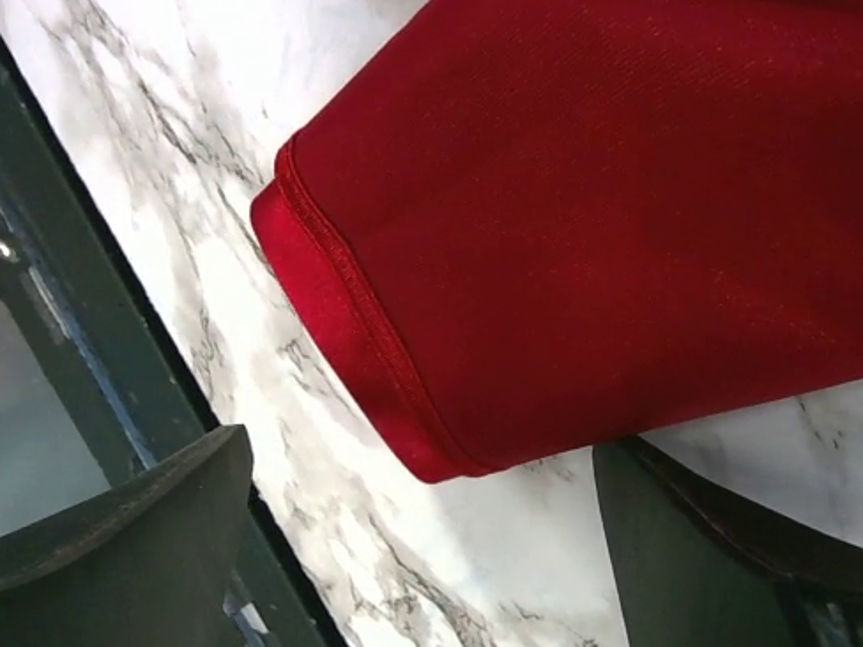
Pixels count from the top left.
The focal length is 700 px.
The sideways correction needed to align the end effector with the cloth near <665, 174> is 4 cm right.
